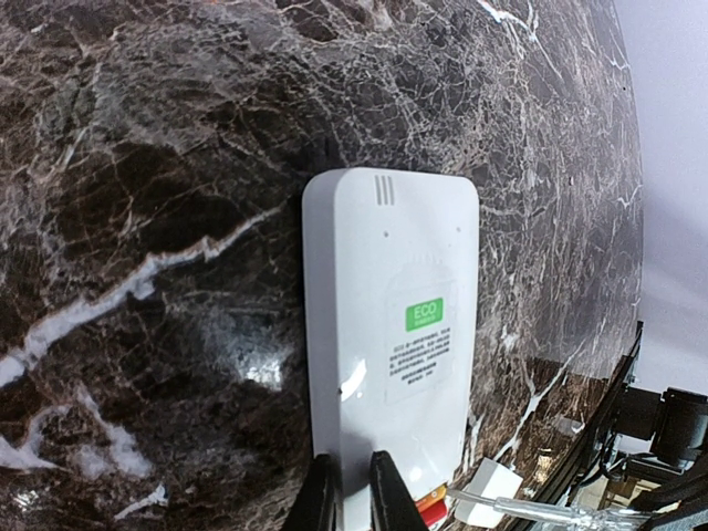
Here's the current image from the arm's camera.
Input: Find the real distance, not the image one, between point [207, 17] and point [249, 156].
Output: roughly 36 mm
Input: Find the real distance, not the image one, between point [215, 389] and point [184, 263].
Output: roughly 31 mm
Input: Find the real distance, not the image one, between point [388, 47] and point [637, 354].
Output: roughly 645 mm
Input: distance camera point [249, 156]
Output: roughly 83 mm
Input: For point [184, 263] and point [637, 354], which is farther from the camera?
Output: point [637, 354]
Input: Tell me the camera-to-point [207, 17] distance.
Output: roughly 72 mm
